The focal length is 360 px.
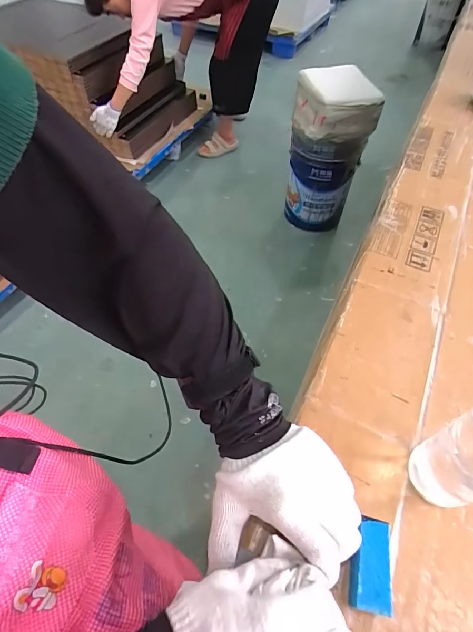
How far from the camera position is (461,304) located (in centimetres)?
44.9

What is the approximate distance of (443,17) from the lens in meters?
1.939

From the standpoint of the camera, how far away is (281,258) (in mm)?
1626

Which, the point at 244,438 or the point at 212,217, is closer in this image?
the point at 244,438

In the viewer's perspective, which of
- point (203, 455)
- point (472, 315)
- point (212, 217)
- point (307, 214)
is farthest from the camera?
point (212, 217)

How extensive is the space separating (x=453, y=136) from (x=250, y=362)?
61.2 centimetres

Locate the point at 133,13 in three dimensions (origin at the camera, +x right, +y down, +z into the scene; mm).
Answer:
(-368, -1077, 1299)

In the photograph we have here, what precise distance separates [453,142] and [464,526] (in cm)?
61.2

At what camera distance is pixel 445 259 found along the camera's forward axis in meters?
0.490

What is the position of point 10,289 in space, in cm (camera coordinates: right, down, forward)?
(-79.2, -9.1, 127.6)

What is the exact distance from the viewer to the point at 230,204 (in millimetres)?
1742

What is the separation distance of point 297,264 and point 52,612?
4.725 feet

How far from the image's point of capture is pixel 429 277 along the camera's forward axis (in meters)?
0.474

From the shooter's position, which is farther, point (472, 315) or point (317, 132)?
point (317, 132)

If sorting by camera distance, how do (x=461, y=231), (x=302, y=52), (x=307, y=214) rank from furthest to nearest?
1. (x=302, y=52)
2. (x=307, y=214)
3. (x=461, y=231)

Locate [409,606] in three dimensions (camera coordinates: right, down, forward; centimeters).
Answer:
(13.6, 22.8, 28.5)

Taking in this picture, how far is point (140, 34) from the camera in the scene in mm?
1328

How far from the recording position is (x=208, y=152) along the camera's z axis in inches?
74.00

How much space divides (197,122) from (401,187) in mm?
1531

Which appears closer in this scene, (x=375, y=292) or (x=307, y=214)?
(x=375, y=292)

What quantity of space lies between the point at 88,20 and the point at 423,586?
1.949 metres

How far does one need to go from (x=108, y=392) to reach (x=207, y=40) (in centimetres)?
221.7

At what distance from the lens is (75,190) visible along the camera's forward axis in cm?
19.4
